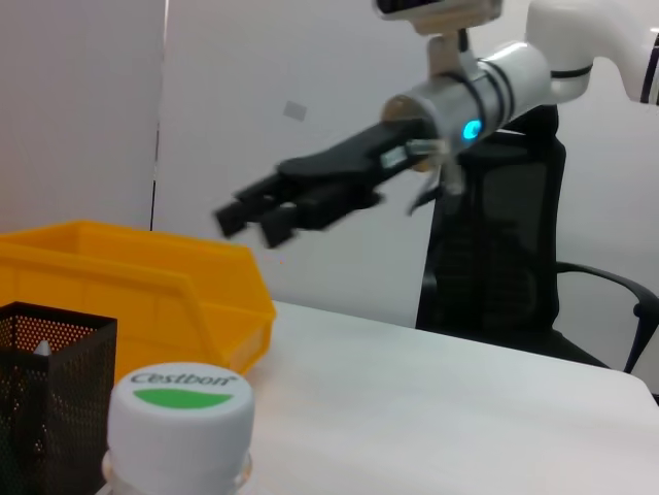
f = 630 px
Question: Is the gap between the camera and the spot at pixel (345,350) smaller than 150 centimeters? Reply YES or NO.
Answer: YES

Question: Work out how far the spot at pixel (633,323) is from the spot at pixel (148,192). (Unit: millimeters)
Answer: 2074 millimeters

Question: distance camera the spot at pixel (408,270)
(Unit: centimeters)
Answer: 84.1 centimeters

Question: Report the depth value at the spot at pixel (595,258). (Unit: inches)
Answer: 90.5 inches

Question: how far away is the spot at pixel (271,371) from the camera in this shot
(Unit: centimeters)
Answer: 61.4 centimeters

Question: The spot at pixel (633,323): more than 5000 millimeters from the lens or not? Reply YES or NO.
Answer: NO

